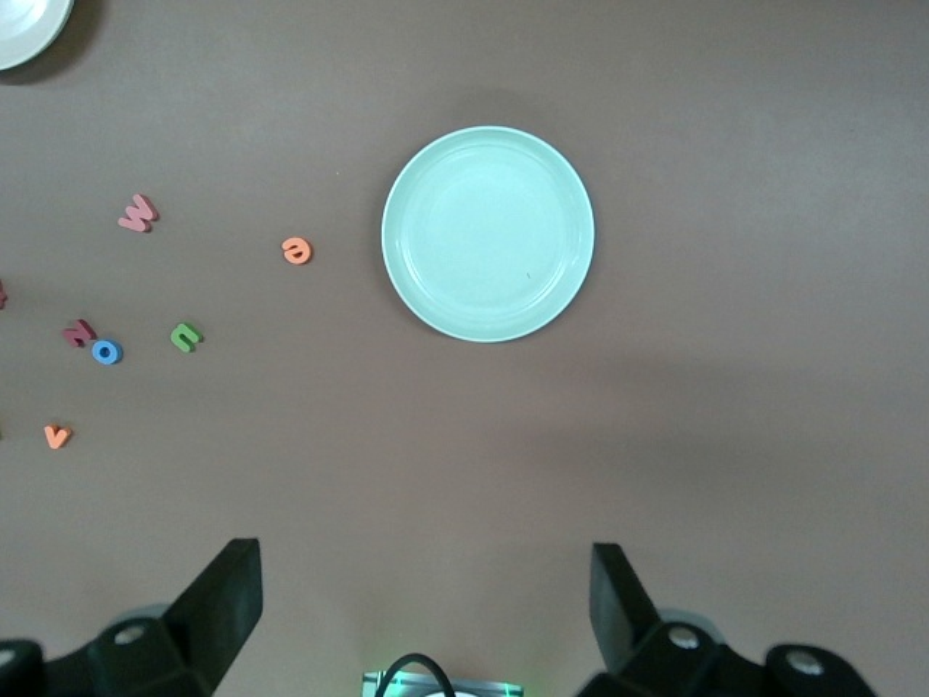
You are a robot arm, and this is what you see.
**Question:** What's the camera depth reading for the blue plate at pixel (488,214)?
(a) 33 in
(b) 21 in
**Answer:** b

**Question:** What's the left-right and up-down distance between where the gripper is pointing and the blue plate?
(a) right: 1 in / down: 6 in
(b) right: 1 in / up: 6 in
(c) left: 1 in / down: 6 in
(d) left: 1 in / up: 6 in
**Answer:** b

